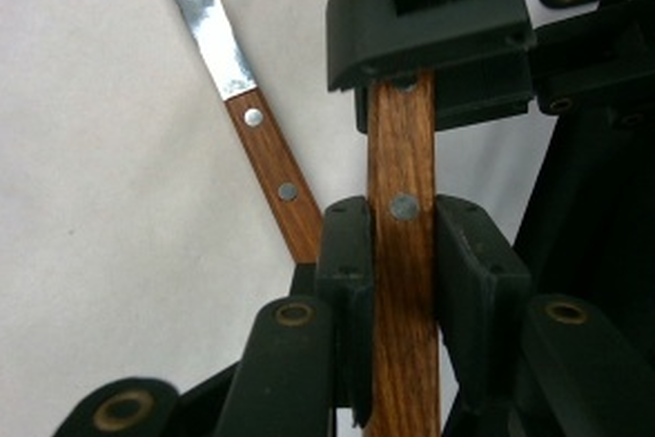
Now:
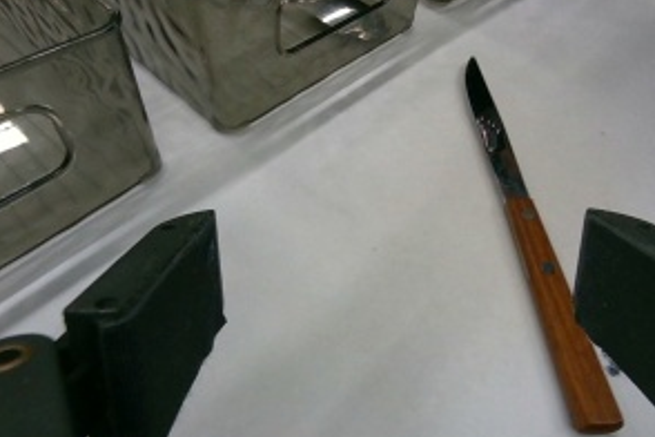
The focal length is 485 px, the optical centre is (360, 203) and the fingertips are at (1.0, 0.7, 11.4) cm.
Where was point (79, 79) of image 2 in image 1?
out of view
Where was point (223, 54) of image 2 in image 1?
out of view
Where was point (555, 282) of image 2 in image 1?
[298, 207]
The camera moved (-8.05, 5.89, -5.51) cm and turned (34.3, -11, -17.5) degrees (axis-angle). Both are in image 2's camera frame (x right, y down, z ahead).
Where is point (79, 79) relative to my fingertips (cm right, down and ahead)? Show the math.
Match in image 1: out of view, so can't triangulate
Estimated depth ≈ 16.1 cm
Right of the camera = (x − centre x) × depth ÷ focal length = (79 − 360) × 16.1 ÷ 485 = -9.3 cm
Down from the camera = (y − centre y) × depth ÷ focal length = (79 − 203) × 16.1 ÷ 485 = -4.1 cm
Offset = (right, down, depth) − fingertips = (-9.3, -4.1, 16.1) − (1.0, 0.7, 11.4) = (-10.3, -4.8, 4.7) cm
Is that point where the fingertips would close? no
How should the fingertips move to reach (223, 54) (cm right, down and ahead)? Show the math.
Match in image 1: out of view, so can't triangulate
Estimated depth ≈ 20.2 cm
Right of the camera = (x − centre x) × depth ÷ focal length = (223 − 360) × 20.2 ÷ 485 = -5.7 cm
Down from the camera = (y − centre y) × depth ÷ focal length = (54 − 203) × 20.2 ÷ 485 = -6.2 cm
Offset = (right, down, depth) − fingertips = (-5.7, -6.2, 20.2) − (1.0, 0.7, 11.4) = (-6.7, -6.9, 8.8) cm
Is that point where the fingertips would close? no
